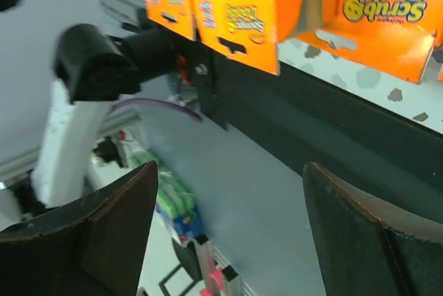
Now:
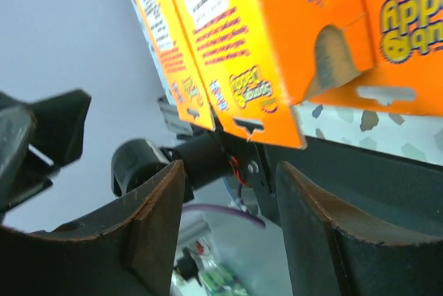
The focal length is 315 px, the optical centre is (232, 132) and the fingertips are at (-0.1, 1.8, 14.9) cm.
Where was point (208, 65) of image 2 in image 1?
out of view
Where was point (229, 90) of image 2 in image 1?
[222, 15]
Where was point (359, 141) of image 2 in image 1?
[302, 65]
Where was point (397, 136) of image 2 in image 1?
[331, 67]
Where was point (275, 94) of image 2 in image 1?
[266, 32]
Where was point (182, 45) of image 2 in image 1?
out of view
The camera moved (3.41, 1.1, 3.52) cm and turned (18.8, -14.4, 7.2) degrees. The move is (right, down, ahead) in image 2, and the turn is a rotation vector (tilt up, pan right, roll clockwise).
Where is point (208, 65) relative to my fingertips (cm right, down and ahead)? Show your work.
Match in image 1: out of view, so can't triangulate
Depth by eye ≈ 14.6 cm
Right of the camera = (x − centre x) × depth / focal length = (208 − 232) × 14.6 / 315 = -1.1 cm
Down from the camera = (y − centre y) × depth / focal length = (65 − 132) × 14.6 / 315 = -3.1 cm
Offset = (right, down, depth) − fingertips = (-1.1, -3.1, 14.6) − (-0.1, 1.8, 14.9) = (-1.0, -4.9, -0.3) cm
If I closed now, would that point be between the fingertips? no
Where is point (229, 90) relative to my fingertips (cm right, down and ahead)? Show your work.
Match in image 1: (222, 15)
Lens distortion: small
With the camera's turn undone = (222, 15) rotated by (-18.8, 14.4, -7.2) degrees = (293, 120)
Disparity in x = 293 − 229 = 64 px
Pixels from centre = 293 − 232 = 61 px
Depth = (focal length × move right − pixels from centre × move ahead) / disparity = (315 × 3.41 − 61 × 3.52) / 64 = (1074.15 − 214.72) / 64 = 859.43 / 64 = 13.4 cm
Right of the camera = (x − centre x) × depth / focal length = (229 − 232) × 13.4 / 315 = -0.1 cm
Down from the camera = (y − centre y) × depth / focal length = (90 − 132) × 13.4 / 315 = -1.8 cm
Offset = (right, down, depth) − fingertips = (-0.1, -1.8, 13.4) − (-0.1, 1.8, 14.9) = (0.0, -3.6, -1.5) cm
If I closed now, would that point be between the fingertips? no
